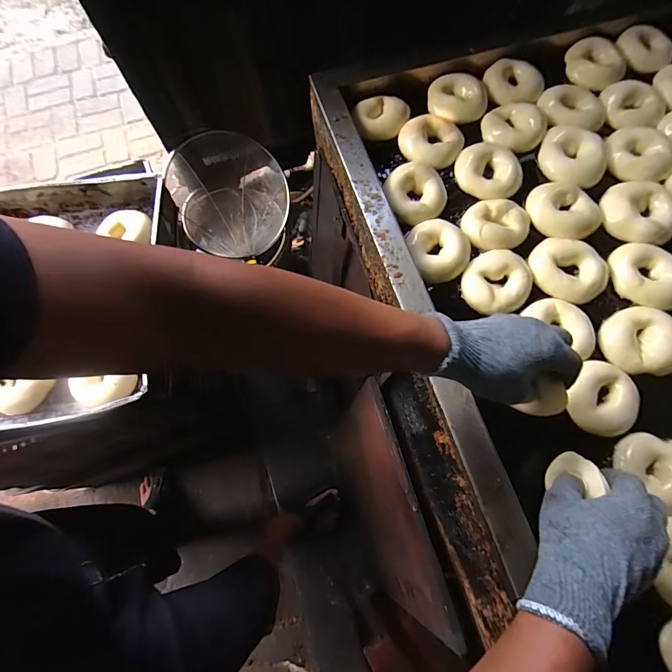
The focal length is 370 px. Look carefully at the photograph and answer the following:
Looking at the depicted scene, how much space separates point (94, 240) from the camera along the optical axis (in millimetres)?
208

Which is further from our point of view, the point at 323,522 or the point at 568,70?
the point at 323,522

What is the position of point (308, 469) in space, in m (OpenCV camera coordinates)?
(-0.086, 0.411, 1.146)

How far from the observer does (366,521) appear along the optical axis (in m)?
1.070

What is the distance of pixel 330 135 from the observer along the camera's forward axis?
596mm

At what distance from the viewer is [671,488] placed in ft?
1.452

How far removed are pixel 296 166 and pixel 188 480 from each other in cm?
134.3

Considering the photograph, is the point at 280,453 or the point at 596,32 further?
the point at 280,453

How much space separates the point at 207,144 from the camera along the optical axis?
1.075 metres

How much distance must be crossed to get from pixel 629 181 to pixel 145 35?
0.912m

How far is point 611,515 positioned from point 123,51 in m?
1.145

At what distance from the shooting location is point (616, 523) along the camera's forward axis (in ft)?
1.009

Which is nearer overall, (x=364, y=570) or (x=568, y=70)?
(x=568, y=70)

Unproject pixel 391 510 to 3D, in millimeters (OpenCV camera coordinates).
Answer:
(155, 490, 1051)

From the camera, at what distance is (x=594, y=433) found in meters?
0.477

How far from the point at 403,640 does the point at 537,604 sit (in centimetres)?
85.2

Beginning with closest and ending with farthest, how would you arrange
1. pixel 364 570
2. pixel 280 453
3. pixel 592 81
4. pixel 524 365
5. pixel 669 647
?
1. pixel 524 365
2. pixel 669 647
3. pixel 592 81
4. pixel 364 570
5. pixel 280 453

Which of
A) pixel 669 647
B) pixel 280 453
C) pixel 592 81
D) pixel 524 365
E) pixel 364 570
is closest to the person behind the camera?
pixel 524 365

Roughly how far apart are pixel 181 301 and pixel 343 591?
1075 millimetres

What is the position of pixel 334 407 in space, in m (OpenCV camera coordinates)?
(-0.004, 0.226, 1.181)

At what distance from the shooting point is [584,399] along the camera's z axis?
1.562 feet

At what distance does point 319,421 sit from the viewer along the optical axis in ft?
3.878

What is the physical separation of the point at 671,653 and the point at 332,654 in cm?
81.5
